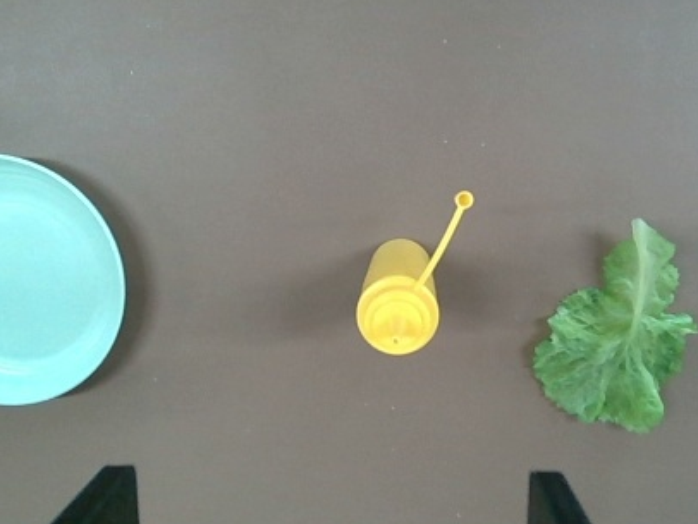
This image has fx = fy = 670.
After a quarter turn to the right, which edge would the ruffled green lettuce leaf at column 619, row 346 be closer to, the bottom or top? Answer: Bottom.
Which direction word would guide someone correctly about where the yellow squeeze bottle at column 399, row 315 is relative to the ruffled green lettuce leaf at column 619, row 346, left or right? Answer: Left.
